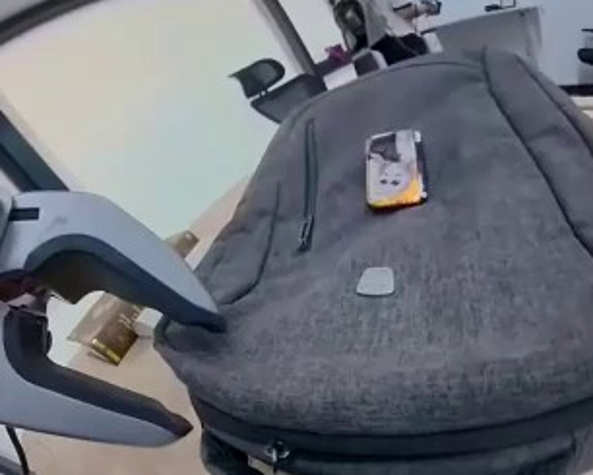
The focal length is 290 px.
Q1. I need to know which is nearer the camera, the point at (367,192) or the point at (409,346).
A1. the point at (409,346)

Q2. I need to know which is nearer the camera, the point at (454,462) or the point at (347,202).
A2. the point at (454,462)

Q3. I need to know which is nearer the camera, the point at (148,125) or the point at (342,103).
A3. the point at (342,103)

